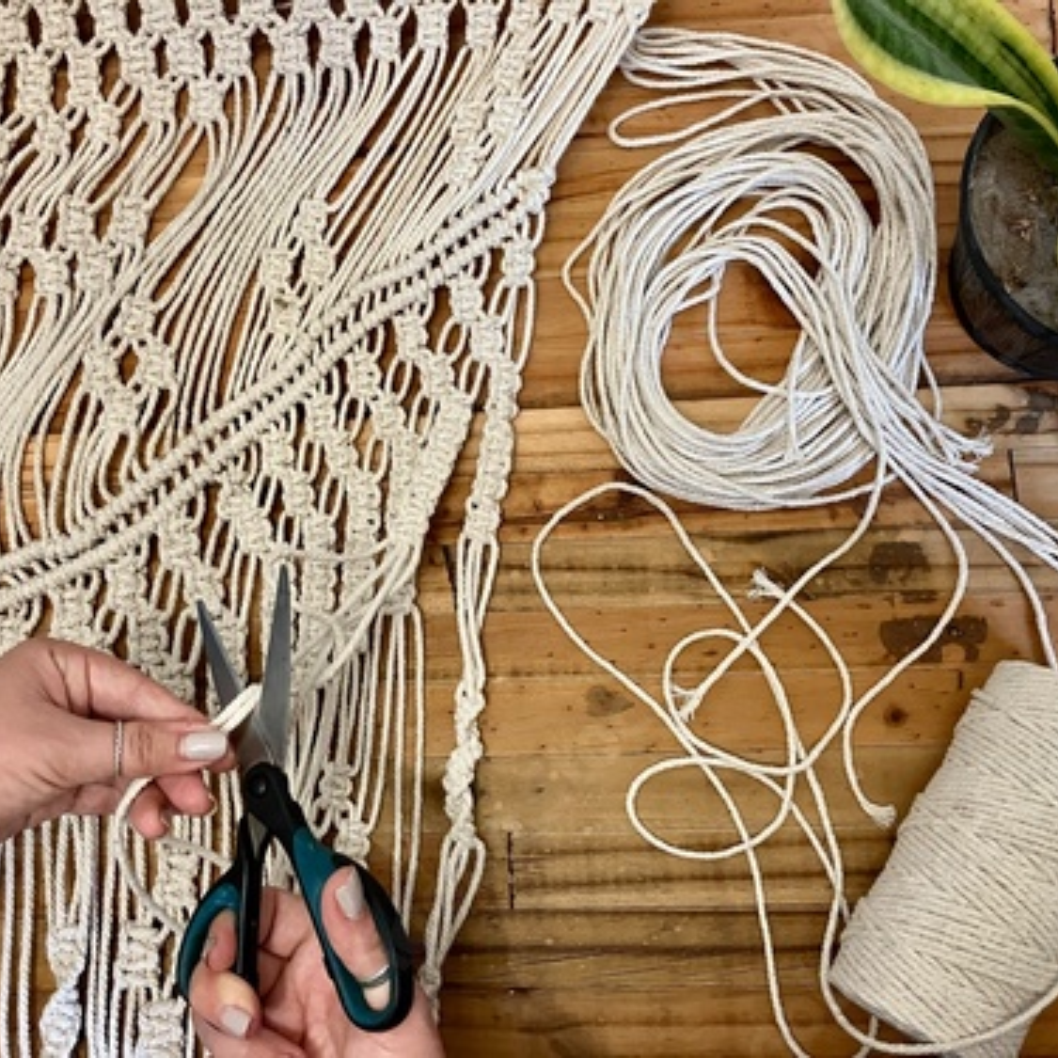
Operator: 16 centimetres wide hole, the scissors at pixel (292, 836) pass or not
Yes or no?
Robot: yes
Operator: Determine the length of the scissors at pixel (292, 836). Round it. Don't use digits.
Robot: twenty centimetres
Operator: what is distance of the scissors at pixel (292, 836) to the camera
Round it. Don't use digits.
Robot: eighty-eight centimetres
